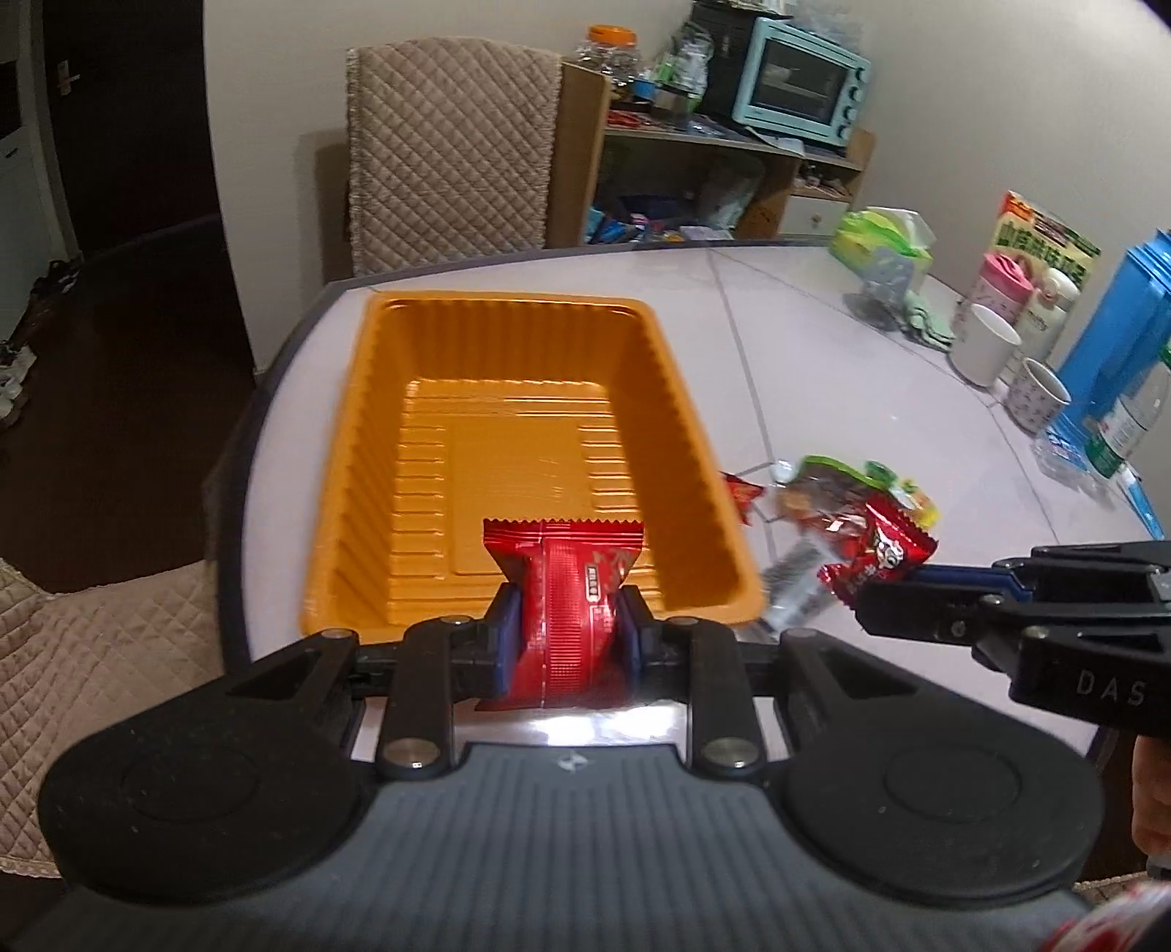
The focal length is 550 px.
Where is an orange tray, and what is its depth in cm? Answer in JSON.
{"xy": [481, 408], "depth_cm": 40.3}
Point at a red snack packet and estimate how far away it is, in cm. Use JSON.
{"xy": [571, 570], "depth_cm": 15.0}
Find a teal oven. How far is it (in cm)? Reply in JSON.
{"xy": [803, 87], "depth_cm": 109.5}
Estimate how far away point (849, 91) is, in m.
1.09
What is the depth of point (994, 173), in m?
0.89
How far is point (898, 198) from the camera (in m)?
1.19
